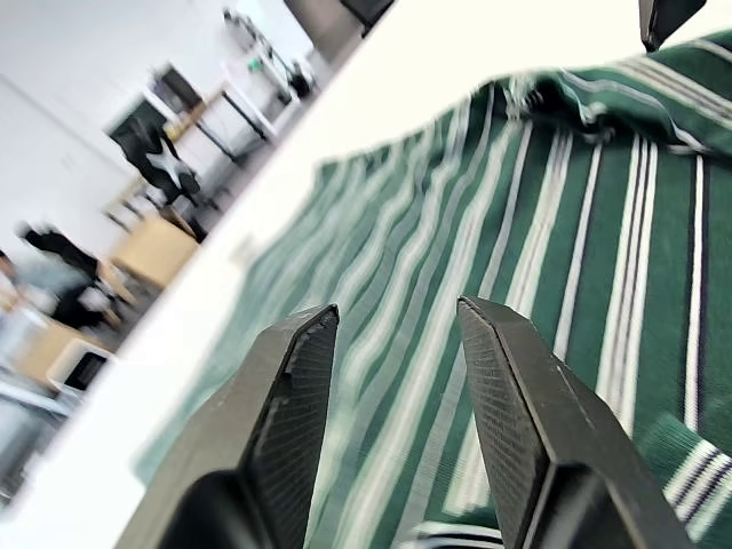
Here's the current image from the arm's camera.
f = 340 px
[request] Which is further off, the surface at (265, 381) or the surface at (320, 325)?
a. the surface at (320, 325)
b. the surface at (265, 381)
[reply] a
[request] Please tell me whether the surface at (626, 170) or the surface at (599, 407) is farther from the camera.
a. the surface at (626, 170)
b. the surface at (599, 407)
[reply] a
[request] Is the surface at (428, 419) or is the surface at (501, 336) the farther one from the camera?
a. the surface at (428, 419)
b. the surface at (501, 336)
[reply] a
[request] How far would I have to move to get from the surface at (626, 170) to the surface at (501, 336) in a straight line?
a. 0.078 m
b. 0.150 m
[reply] b
[request] Where along the depth axis is the surface at (321, 422), counting from the camera?
a. 0.042 m
b. 0.082 m
c. 0.160 m
d. 0.311 m
[reply] b
